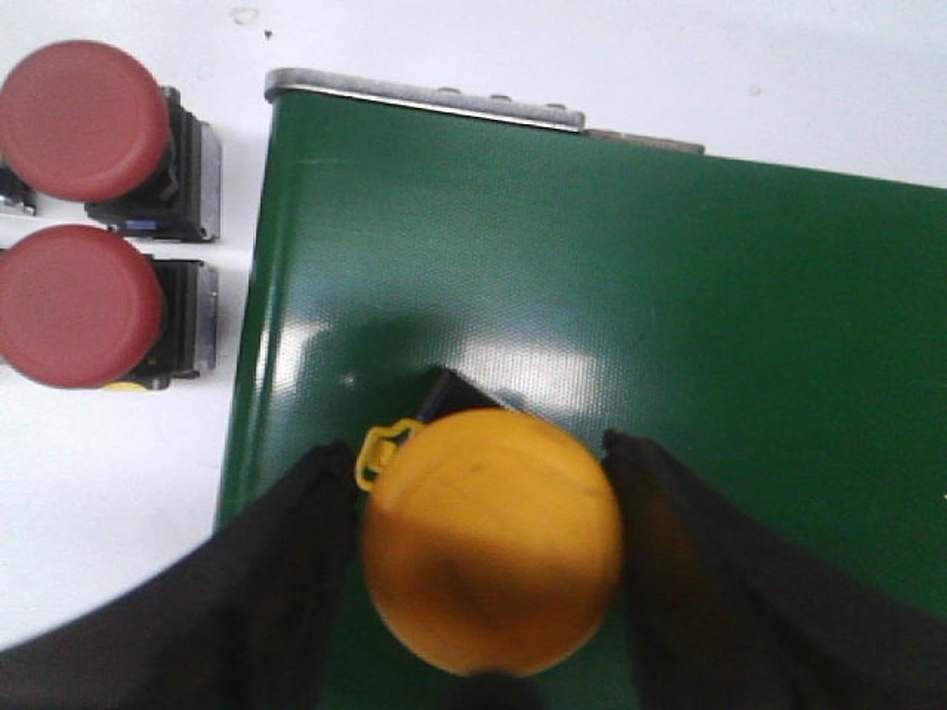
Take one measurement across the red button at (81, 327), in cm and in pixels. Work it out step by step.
Actual size ~ 3.7 cm
Edge pixels: (81, 225), (81, 386)
Size in the image = 386 - 225 = 161 px
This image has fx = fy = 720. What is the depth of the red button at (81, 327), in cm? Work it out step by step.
Distance from the camera = focal length * actual size / size in the image = 720 * 3.7 / 161 = 16.5 cm
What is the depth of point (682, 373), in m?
0.186
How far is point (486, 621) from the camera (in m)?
0.106
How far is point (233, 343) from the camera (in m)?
0.242
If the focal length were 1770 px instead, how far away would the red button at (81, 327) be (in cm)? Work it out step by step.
Distance from the camera = focal length * actual size / size in the image = 1770 * 3.7 / 161 = 40.7 cm
